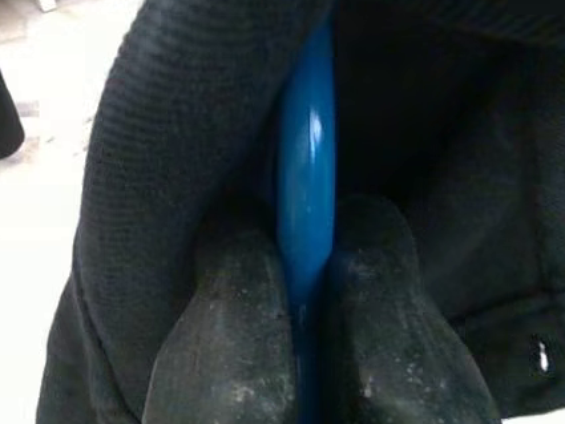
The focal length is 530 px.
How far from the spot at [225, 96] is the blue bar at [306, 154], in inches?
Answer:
approximately 0.5 inches
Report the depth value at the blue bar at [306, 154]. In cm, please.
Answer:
approximately 7.2 centimetres
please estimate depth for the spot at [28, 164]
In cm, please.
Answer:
approximately 97.1 centimetres
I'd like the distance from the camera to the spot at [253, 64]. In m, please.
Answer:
approximately 0.065 metres
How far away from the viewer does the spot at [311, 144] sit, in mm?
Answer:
approximately 72 millimetres
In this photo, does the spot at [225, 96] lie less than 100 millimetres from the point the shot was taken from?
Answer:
yes
